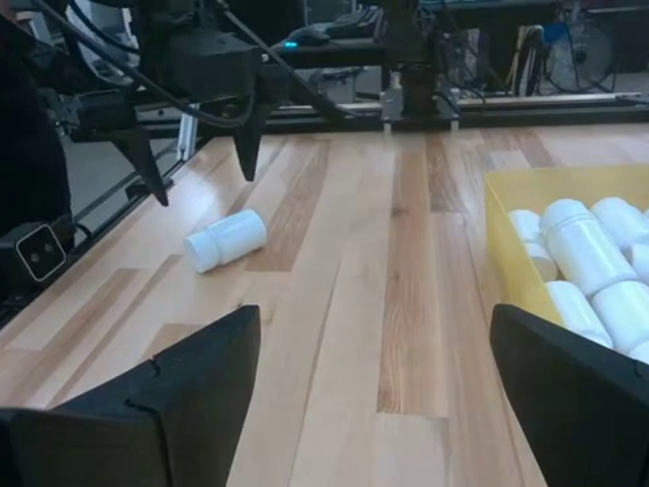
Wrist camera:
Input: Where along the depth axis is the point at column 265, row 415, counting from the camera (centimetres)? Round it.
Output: Estimated at 27 cm.
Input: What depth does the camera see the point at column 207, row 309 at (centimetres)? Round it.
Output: Roughly 37 cm from the viewpoint.
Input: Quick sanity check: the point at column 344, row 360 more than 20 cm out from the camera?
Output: yes
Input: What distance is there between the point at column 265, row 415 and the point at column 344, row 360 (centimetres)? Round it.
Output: Roughly 7 cm in a straight line.
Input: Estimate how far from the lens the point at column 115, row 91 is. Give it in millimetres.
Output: Looks like 313 mm.
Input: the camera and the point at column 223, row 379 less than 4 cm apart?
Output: no
